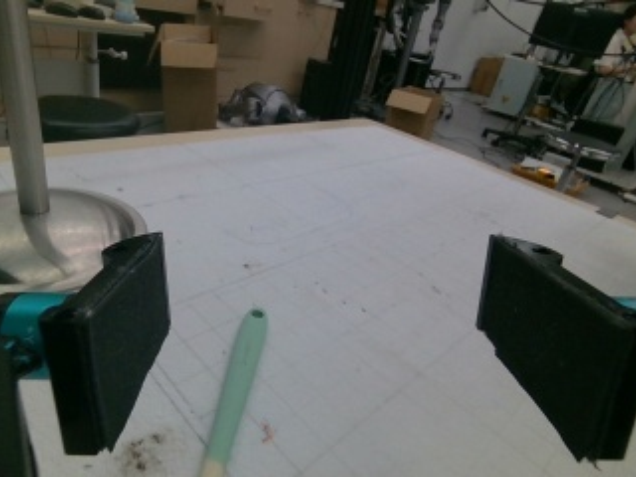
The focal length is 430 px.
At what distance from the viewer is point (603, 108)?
11.077 ft

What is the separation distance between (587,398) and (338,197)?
1.301ft

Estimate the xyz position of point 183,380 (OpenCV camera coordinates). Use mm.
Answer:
(-69, 73, 216)

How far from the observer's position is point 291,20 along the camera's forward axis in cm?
312.0

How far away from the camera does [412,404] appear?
23.6 centimetres

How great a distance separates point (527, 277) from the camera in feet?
0.292

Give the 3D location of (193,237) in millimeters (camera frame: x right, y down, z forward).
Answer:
(-99, -1, 335)

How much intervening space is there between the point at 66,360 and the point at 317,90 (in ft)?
11.533

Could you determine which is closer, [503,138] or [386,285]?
[386,285]

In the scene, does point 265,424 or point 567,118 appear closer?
point 265,424

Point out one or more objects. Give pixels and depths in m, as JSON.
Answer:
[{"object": "stick", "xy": [241, 384], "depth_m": 0.221}]

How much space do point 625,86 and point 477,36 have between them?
2228 mm

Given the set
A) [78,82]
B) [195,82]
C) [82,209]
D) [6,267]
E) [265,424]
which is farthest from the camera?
[195,82]

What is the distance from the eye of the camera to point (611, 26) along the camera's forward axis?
121.58 inches

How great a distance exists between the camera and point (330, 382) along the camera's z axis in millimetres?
237

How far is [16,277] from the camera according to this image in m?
0.248

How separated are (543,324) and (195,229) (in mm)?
299

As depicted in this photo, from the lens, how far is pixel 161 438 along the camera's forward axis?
18.7cm
